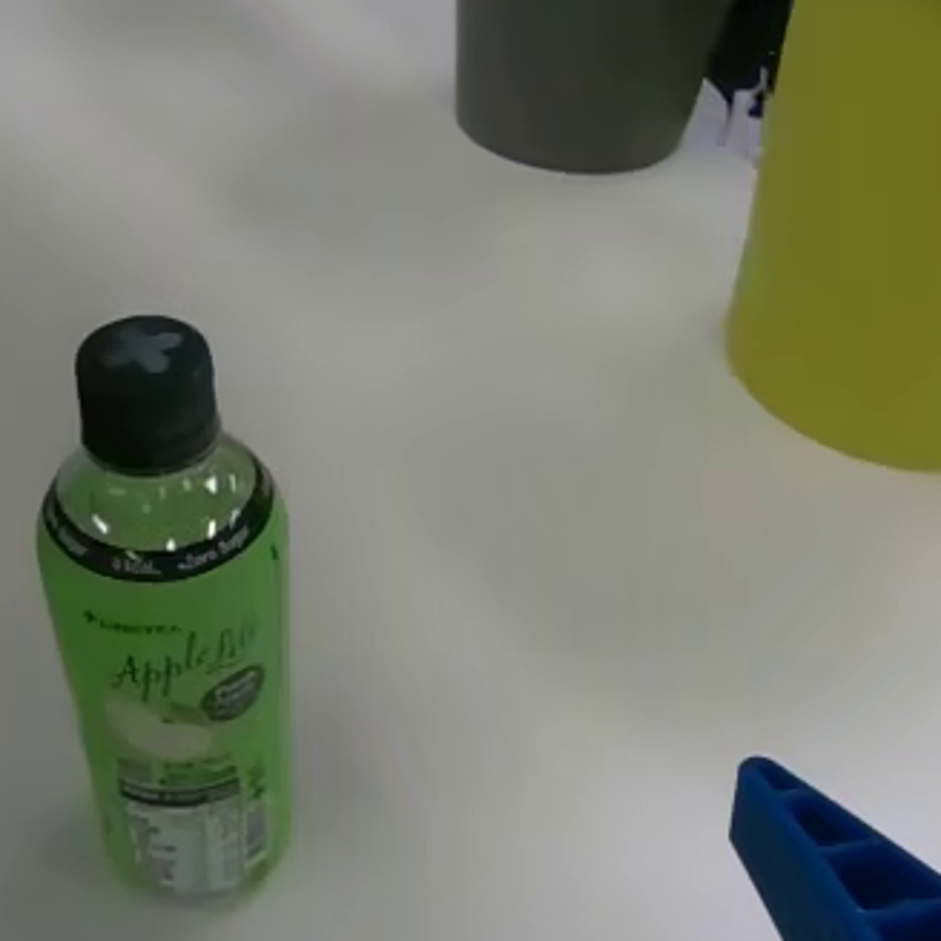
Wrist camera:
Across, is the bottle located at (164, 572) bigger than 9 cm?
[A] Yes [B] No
[B]

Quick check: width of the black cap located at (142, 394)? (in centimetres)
3 cm.

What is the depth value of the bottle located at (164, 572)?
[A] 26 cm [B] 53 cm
[A]

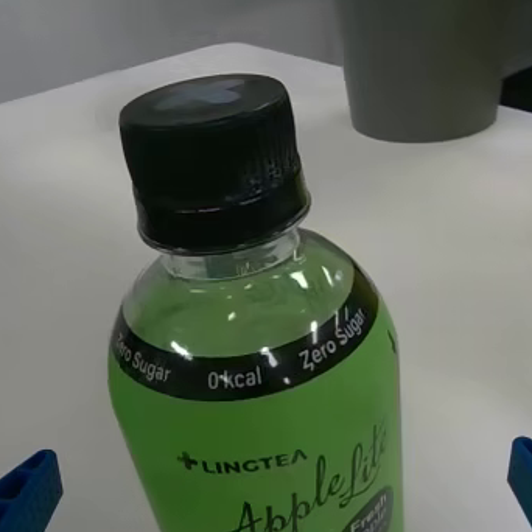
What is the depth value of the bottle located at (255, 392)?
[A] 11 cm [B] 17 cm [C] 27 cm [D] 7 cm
[A]

